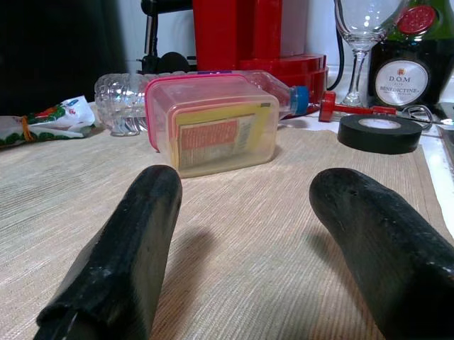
Input: Tell me the x, y and z of the food packet as seen from the camera, in cm, with x right, y down, z forward.
Output: (-17.0, -4.8, 29.4)
Input: Report the vector from the camera to the bottle as three numbers in cm, with axes x right, y down, z forward.
Output: (22.7, -12.9, 35.2)
